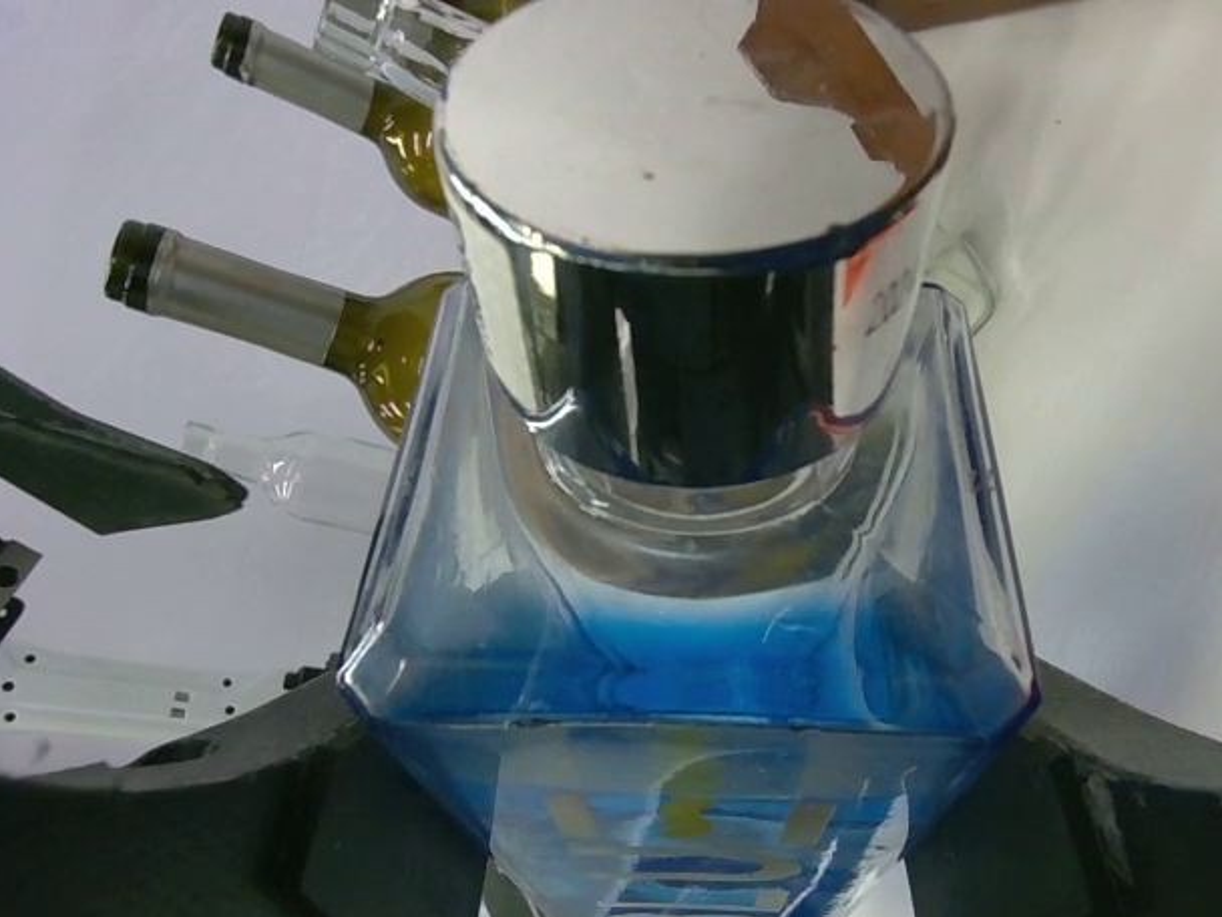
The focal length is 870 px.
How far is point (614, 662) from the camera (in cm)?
6.9
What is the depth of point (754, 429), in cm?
6.3
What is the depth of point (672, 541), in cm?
7.3
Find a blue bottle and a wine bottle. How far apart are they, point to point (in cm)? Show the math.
Blue bottle: pixel (686, 668), depth ≈ 6.9 cm
Wine bottle: pixel (177, 280), depth ≈ 27.5 cm
Difference across the image ≈ 18.5 cm
Depth difference = 27.5 - 6.9 = 20.6 cm
Straight-line distance = √(difference across the image² + depth difference²) = √(18.5² + 20.6²) = 27.7 cm
